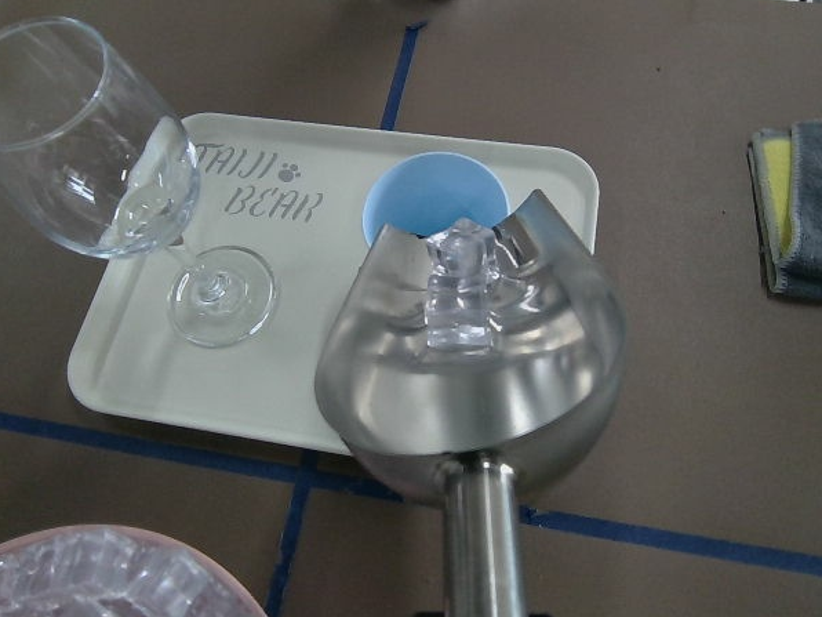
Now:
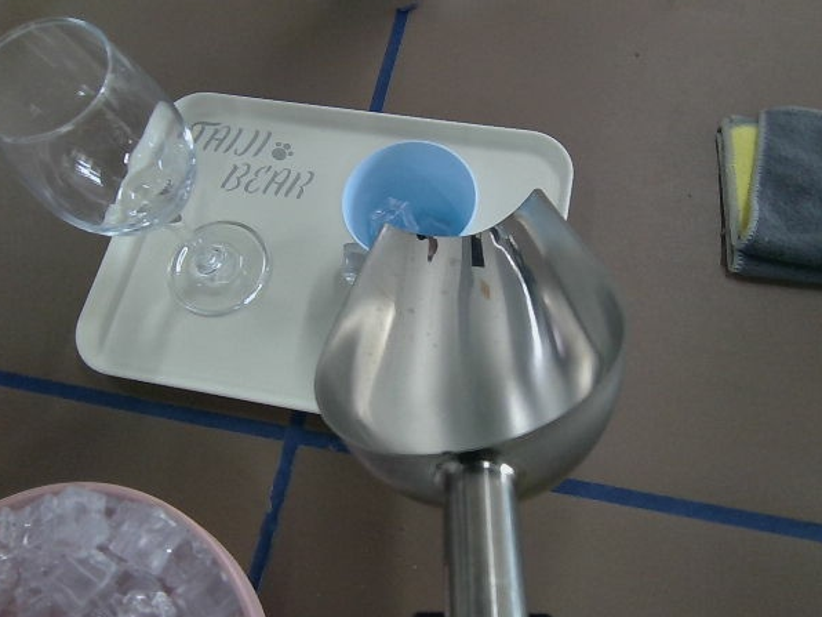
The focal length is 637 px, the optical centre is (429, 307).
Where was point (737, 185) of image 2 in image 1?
[773, 201]
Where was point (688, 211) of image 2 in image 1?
[723, 229]
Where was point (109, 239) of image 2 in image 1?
[105, 263]
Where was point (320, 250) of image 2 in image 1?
[331, 276]
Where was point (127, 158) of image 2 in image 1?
[125, 174]
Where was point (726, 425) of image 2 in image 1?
[778, 459]
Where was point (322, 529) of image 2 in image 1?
[337, 582]
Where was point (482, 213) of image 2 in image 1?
hidden
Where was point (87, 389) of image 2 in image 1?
[79, 430]
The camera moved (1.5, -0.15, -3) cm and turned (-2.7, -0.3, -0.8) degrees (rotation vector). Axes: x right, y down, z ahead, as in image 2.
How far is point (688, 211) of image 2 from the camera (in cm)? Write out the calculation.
Match in image 1: (723, 229)
Lens distortion: small
Corrected for the turn = (723, 229) rotated by (2.7, 0.3, 0.8) degrees = (730, 202)
Parallax in x = 730 - 688 = 42 px
Pixels from centre = 730 - 429 = 301 px
Depth = (focal length × move right - pixels from centre × move ahead) / parallax = (637 × 1.5 - 301 × (-3)) / 42 = (955.5 - (-903)) / 42 = 1858.5 / 42 = 44.2 cm
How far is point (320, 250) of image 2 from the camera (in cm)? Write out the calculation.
Match in image 1: (331, 276)
Lens distortion: small
Corrected for the turn = (331, 276) rotated by (2.7, 0.3, 0.8) degrees = (335, 245)
Parallax in x = 335 - 320 = 15 px
Pixels from centre = 335 - 429 = -94 px
Depth = (focal length × move right - pixels from centre × move ahead) / parallax = (637 × 1.5 - (-94) × (-3)) / 15 = (955.5 - 282) / 15 = 673.5 / 15 = 44.9 cm
